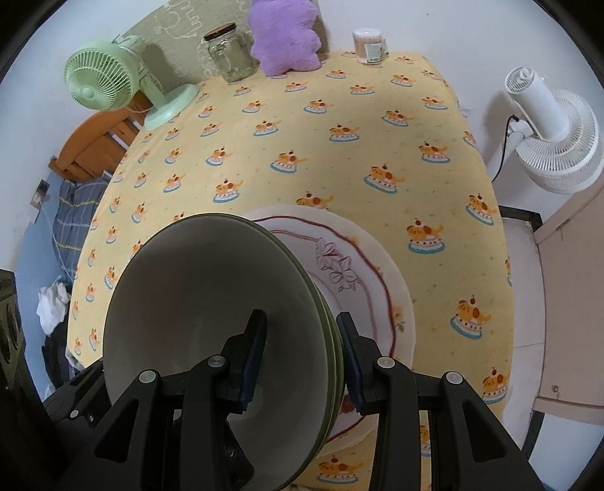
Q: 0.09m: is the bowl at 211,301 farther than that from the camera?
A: Yes.
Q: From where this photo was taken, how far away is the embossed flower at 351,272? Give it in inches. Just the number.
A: 6.2
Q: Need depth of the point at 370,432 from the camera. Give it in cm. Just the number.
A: 14.9
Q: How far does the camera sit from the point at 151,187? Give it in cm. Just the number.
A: 32.2
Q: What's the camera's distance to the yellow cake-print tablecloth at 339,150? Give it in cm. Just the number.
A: 25.0
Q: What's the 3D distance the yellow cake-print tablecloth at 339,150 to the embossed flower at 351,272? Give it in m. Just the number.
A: 0.166
